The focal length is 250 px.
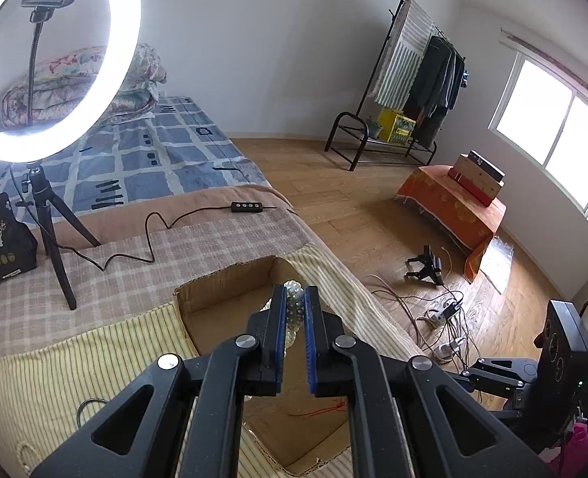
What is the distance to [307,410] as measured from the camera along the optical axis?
256 mm

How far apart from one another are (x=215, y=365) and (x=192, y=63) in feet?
5.10

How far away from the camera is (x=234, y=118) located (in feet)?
4.96

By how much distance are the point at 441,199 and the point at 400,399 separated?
5.152ft

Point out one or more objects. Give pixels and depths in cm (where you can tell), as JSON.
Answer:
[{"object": "open cardboard box", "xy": [228, 286], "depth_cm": 33.3}, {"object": "pearl necklace", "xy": [295, 303]}]

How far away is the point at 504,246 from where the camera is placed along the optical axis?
5.759 feet

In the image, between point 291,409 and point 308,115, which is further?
point 308,115

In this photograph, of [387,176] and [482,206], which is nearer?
[482,206]

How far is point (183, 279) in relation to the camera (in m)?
0.36

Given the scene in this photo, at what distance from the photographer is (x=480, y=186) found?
1362 mm

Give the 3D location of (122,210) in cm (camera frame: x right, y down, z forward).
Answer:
(-34.0, -5.3, 40.9)

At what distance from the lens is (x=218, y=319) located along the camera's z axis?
0.32 metres

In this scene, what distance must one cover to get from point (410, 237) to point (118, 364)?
1.39 metres

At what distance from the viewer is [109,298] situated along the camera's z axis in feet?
0.93

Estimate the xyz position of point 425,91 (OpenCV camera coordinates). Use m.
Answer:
(1.093, -1.212, 1.597)

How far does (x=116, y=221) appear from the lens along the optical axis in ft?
1.26

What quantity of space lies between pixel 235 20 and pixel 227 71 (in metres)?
0.34

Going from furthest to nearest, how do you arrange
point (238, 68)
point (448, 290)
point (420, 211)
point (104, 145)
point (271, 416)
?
point (420, 211) > point (238, 68) > point (448, 290) > point (104, 145) > point (271, 416)
